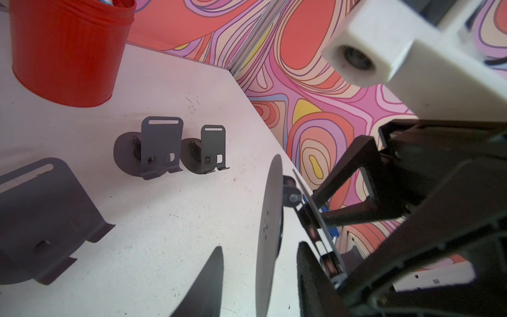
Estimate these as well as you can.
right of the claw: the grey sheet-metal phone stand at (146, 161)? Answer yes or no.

No

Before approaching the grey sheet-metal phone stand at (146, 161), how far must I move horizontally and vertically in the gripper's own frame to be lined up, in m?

Left 0.153 meters, down 0.032 meters

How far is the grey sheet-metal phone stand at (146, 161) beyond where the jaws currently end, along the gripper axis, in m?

0.160 meters

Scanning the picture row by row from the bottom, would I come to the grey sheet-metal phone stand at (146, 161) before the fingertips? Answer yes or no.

No

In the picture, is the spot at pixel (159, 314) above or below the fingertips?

Below

